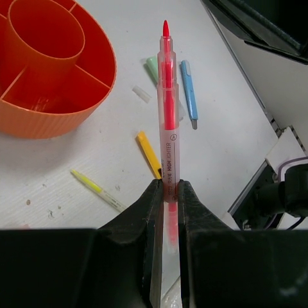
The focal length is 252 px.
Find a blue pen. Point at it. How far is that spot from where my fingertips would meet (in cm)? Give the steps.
Where the fingertips would meet: pixel (173, 184), depth ≈ 14.9 cm
Blue pen: pixel (189, 95), depth ≈ 48.7 cm
Forward = object depth - fingertip depth = 48.7 - 14.9 = 33.8 cm
Right of the fingertips ≈ 1.8 cm
Down from the fingertips ≈ -13.6 cm
Total distance = √(forward² + right² + down²) = √(33.8² + 1.8² + (-13.6)²) = 36.5 cm
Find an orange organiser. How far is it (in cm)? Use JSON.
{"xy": [40, 118], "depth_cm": 22.8}
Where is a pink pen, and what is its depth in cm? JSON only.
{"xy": [166, 95], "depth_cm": 11.8}
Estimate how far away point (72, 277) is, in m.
0.032
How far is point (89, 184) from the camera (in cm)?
32.1
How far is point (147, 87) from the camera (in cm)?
43.4
